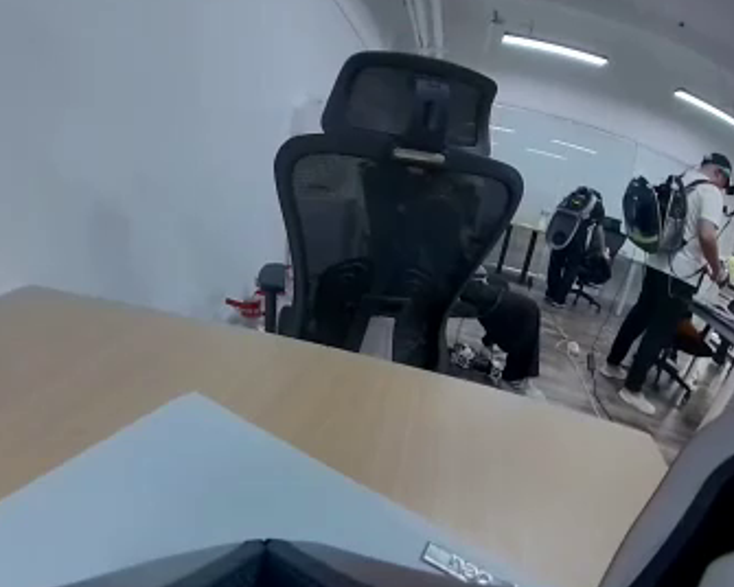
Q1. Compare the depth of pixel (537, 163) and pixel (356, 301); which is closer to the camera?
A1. pixel (356, 301)

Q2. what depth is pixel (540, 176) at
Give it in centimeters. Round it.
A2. 515 cm

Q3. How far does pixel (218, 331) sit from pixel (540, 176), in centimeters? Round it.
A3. 587 cm

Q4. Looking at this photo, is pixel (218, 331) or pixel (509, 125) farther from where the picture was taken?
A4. pixel (509, 125)

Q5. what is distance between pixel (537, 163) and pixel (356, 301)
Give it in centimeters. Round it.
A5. 541 cm

